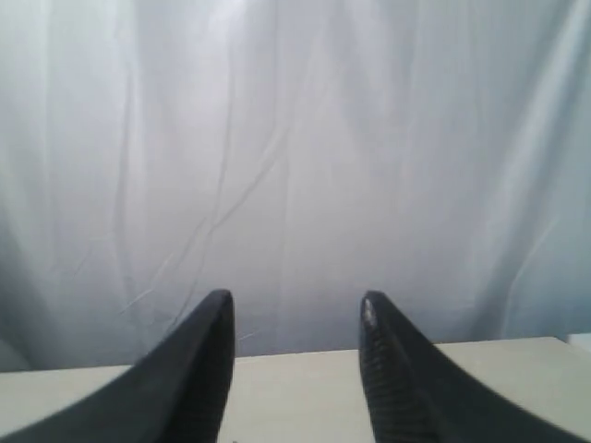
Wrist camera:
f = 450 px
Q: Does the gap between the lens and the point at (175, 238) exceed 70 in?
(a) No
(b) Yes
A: (a)
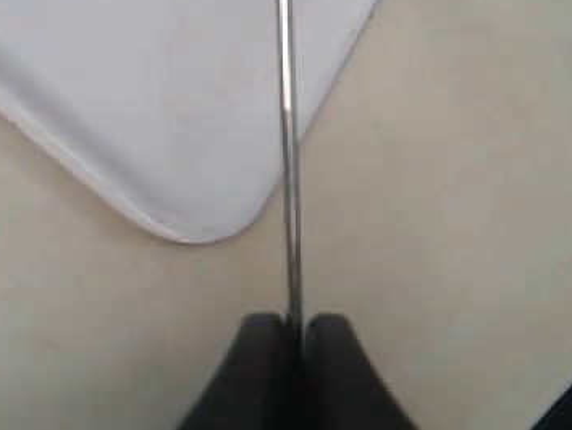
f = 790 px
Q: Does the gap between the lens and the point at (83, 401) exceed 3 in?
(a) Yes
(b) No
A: (a)
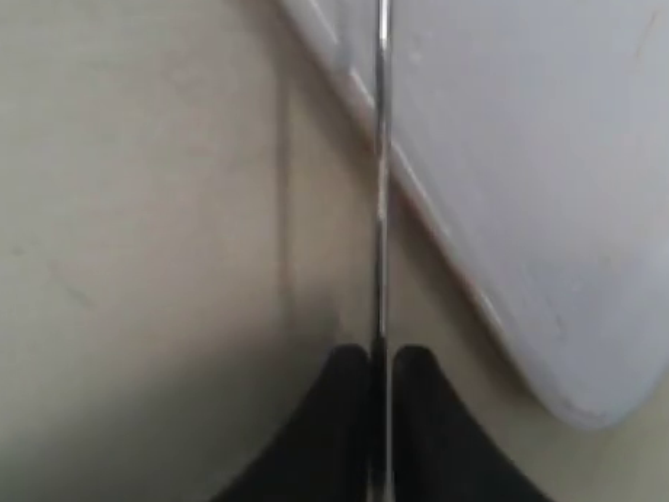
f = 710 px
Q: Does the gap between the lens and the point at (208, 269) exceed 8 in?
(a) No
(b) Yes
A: (a)
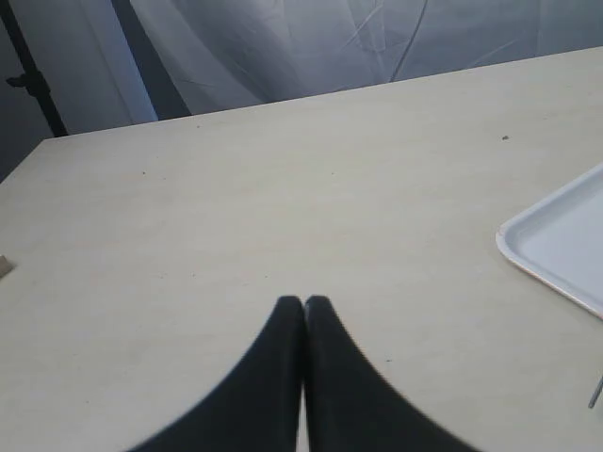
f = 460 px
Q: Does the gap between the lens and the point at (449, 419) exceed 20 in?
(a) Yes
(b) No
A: (b)
